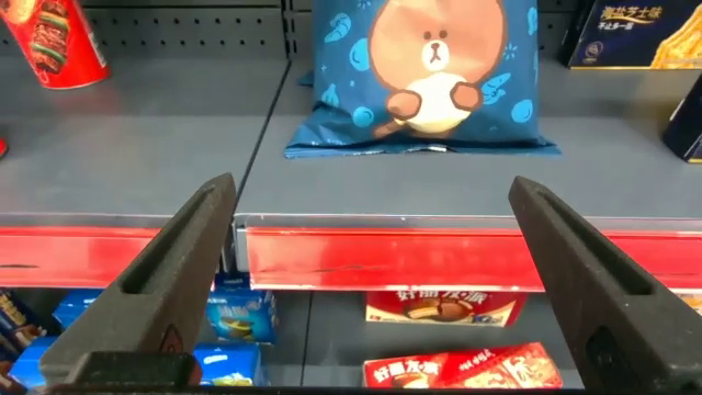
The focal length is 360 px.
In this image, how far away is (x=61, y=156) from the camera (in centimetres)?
27.3

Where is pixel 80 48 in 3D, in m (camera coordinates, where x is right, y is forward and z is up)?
(-0.262, 0.349, 0.146)

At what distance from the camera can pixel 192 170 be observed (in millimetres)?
254

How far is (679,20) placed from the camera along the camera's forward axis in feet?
1.23

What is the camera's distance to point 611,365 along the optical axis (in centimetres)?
7.4

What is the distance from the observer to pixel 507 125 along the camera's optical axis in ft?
0.78

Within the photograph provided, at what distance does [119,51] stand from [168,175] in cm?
28.4

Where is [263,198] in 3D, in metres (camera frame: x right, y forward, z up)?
(-0.053, 0.228, 0.000)

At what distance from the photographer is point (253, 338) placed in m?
0.55

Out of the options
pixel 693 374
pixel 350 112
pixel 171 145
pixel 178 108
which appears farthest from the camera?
pixel 178 108

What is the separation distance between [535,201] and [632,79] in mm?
385

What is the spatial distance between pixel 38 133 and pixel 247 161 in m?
0.19

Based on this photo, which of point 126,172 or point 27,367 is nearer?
point 126,172

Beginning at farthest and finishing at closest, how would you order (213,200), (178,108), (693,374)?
(178,108) → (213,200) → (693,374)

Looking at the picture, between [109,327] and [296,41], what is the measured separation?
15.26 inches

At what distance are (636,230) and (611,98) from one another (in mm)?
189

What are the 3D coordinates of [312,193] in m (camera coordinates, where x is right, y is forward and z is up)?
(-0.023, 0.230, 0.003)

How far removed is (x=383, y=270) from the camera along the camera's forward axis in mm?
218

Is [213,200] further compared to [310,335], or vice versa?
[310,335]

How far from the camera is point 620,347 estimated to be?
0.07 m

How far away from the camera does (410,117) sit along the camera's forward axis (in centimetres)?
23.0

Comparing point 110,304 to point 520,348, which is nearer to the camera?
point 110,304

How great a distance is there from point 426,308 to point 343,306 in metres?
0.14
